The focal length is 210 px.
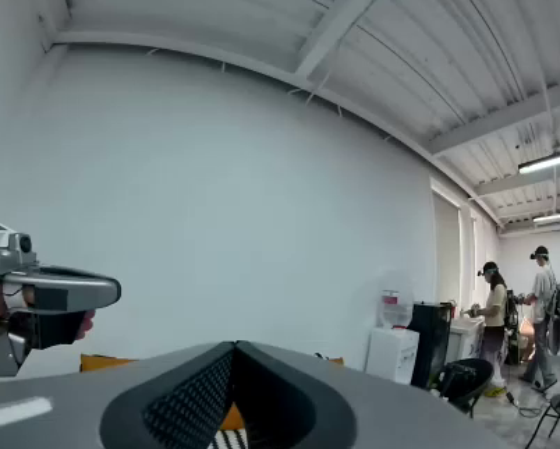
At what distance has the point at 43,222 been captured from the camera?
2.498 ft

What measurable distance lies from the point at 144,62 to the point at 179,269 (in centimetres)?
164.0

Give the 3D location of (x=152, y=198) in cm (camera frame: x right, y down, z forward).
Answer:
(-74.8, -16.8, 110.5)

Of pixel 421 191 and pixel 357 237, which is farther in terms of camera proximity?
pixel 421 191

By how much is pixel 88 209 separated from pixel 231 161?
3.170 feet

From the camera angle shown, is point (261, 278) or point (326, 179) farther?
point (326, 179)

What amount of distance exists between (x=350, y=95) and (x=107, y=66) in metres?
2.05

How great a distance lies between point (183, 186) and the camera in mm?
1205

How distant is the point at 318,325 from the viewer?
4.746 ft

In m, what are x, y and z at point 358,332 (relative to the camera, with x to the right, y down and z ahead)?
(0.681, 0.874, 1.609)

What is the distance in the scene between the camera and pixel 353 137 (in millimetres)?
2025

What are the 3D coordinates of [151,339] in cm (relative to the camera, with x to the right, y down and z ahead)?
(-71.4, 65.3, 94.0)

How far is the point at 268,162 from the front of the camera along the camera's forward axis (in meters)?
1.52

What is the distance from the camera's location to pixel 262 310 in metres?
1.28

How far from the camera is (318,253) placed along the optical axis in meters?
1.56

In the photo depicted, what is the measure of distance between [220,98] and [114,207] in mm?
1105

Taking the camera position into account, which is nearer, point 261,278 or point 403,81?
point 261,278

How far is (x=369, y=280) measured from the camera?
1760mm

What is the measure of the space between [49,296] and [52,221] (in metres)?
1.31

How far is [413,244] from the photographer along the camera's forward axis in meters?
2.17

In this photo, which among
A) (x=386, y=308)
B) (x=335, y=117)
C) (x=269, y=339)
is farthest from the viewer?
(x=335, y=117)

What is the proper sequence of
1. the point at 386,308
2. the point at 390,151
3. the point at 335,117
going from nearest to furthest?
the point at 386,308, the point at 335,117, the point at 390,151

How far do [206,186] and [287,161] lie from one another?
0.65 meters
